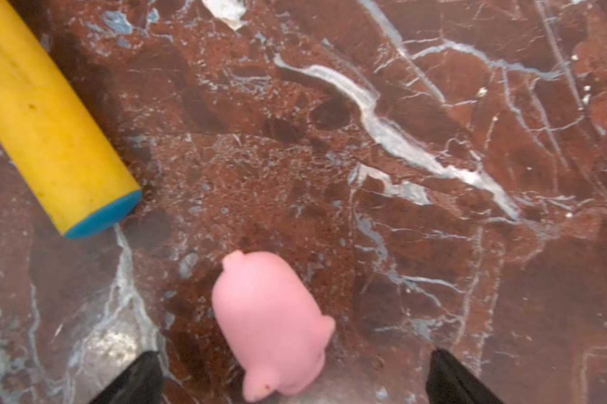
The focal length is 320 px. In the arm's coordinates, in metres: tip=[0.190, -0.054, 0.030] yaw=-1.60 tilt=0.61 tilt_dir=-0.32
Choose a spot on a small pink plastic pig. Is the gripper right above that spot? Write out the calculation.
Small pink plastic pig: pixel (278, 330)
Spot straight below the gripper: (289, 368)
Gap right in the picture ≈ -0.004 m
Gap up in the picture ≈ 0.011 m
Picture right, in the arm's axes = (cos(yaw), sin(yaw)) = (cos(-1.60), sin(-1.60)) = (-0.029, -1.000)
Picture up, in the arm's axes = (-sin(yaw), cos(yaw)) = (1.000, -0.029)
Move = gap right * picture right + gap up * picture up = -0.004 * (-0.029, -1.000) + 0.011 * (1.000, -0.029) = (0.011, 0.004) m
New position = tip + move = (0.190, -0.054) + (0.011, 0.004) = (0.201, -0.050) m
Distance to move = sqrt(0.011^2 + 0.004^2) = 0.012 m
Lined up (within 0.02 m)? 0.012 < 0.02, so yes
